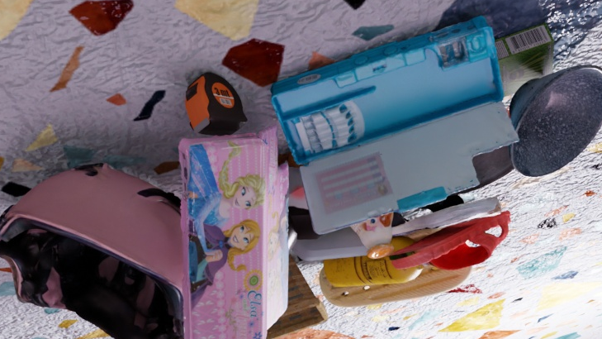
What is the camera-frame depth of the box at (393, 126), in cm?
77.7
